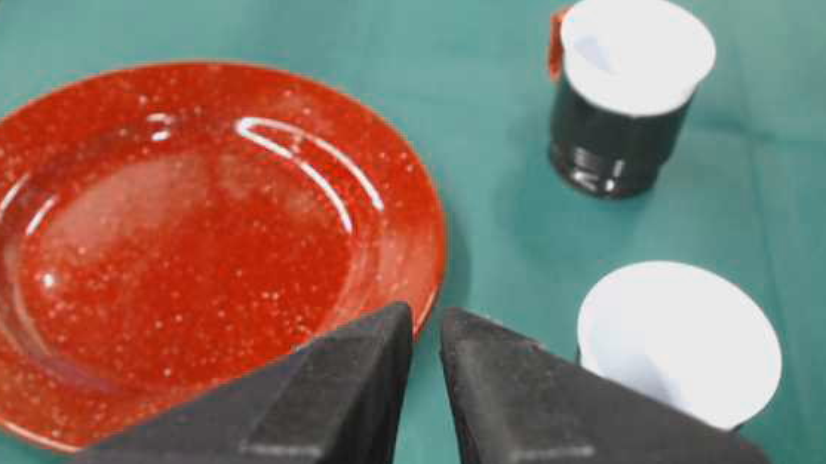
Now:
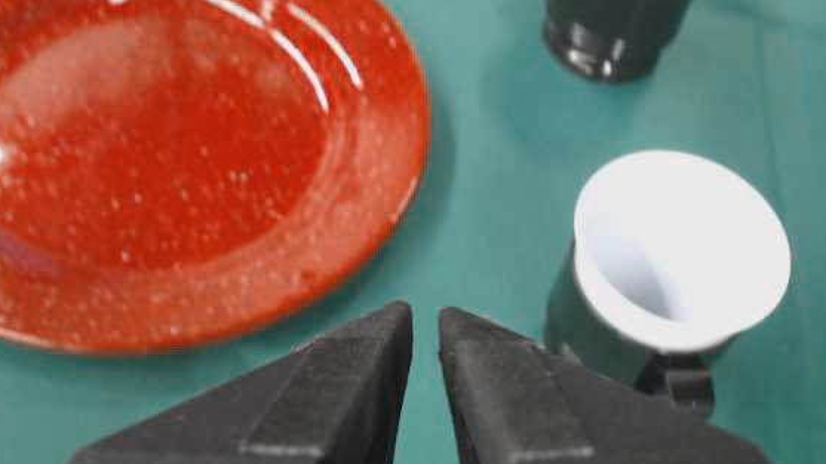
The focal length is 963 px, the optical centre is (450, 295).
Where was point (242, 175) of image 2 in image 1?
[274, 294]
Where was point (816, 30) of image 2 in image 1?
[805, 143]
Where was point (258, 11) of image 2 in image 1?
[288, 144]
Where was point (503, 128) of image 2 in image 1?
[514, 243]
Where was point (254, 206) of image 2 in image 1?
[285, 323]
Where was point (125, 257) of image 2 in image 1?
[168, 373]
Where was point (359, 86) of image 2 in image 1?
[380, 209]
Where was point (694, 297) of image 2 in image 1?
[696, 396]
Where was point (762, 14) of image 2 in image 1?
[754, 130]
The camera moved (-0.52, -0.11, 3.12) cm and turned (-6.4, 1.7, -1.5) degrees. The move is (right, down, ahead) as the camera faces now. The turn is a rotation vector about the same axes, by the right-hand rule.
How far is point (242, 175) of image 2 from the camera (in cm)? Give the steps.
In image 1: (274, 294)
Lens distortion: small
Without the rotation = (274, 294) rotated by (6.4, -1.7, 1.5) degrees = (245, 181)
Parallax in y = 181 − 175 = 6 px, too small to triangulate
Depth by eye ≈ 43.8 cm
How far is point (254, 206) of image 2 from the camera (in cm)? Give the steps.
In image 1: (285, 323)
Lens distortion: small
Without the rotation = (285, 323) rotated by (6.4, -1.7, 1.5) degrees = (256, 210)
Parallax in y = 210 − 206 = 4 px, too small to triangulate
Depth by eye ≈ 42.9 cm
